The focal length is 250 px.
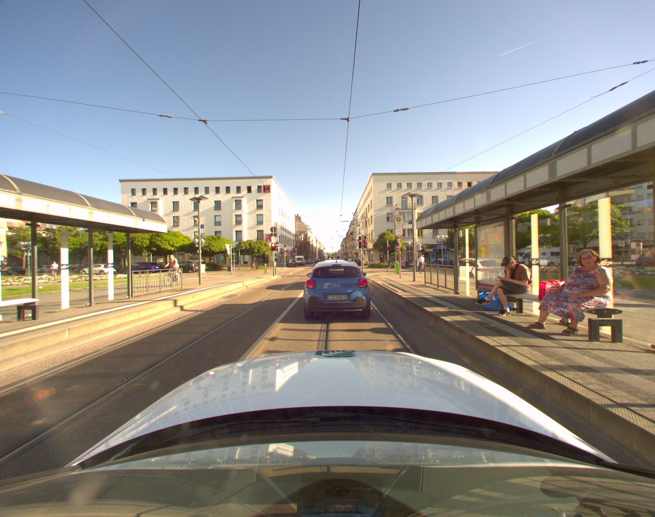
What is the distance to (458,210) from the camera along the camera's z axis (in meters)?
5.61

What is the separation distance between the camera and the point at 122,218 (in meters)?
6.65

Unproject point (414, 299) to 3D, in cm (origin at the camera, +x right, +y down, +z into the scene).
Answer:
(229, 117, 685)

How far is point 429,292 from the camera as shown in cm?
830

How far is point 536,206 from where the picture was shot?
5043mm

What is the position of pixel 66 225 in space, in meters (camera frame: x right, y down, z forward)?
(-7.01, -0.83, 6.46)

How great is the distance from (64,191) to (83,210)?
0.53m

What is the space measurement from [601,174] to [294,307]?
7263 millimetres

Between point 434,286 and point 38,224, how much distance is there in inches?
484

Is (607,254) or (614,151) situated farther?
(607,254)

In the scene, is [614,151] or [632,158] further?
[632,158]

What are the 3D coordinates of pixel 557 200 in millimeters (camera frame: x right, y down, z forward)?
(4146, -1032, 4505)

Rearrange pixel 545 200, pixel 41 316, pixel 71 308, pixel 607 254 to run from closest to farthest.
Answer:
pixel 607 254 → pixel 545 200 → pixel 41 316 → pixel 71 308

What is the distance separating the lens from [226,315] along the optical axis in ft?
22.6

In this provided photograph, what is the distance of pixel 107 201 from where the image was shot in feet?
21.5

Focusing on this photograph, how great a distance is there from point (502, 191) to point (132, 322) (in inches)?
324

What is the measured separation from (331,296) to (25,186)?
643 centimetres

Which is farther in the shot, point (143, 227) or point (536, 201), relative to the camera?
point (143, 227)

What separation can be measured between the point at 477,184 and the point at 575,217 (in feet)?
245

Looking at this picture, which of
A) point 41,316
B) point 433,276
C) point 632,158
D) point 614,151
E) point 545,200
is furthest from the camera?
point 433,276

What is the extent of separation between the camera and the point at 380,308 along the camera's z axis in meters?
7.55

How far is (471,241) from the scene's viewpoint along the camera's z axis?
23.8 ft

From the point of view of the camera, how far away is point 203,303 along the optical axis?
885cm
